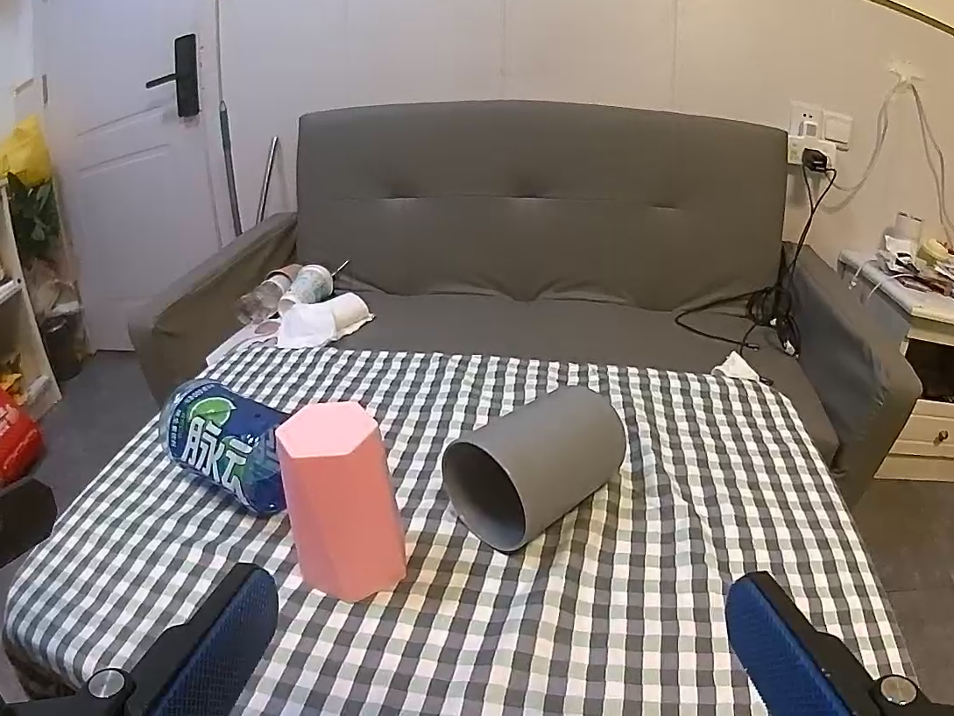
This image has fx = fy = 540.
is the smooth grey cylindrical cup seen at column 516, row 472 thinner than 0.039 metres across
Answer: No
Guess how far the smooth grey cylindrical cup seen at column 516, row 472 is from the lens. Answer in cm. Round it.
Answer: Approximately 28 centimetres
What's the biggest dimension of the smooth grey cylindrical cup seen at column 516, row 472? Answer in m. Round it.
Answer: Approximately 0.12 metres
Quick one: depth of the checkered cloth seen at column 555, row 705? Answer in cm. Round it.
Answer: Approximately 23 centimetres
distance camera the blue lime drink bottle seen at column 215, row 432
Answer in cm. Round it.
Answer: Approximately 31 centimetres
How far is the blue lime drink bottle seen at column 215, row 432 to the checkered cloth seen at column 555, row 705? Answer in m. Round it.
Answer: Approximately 0.26 metres
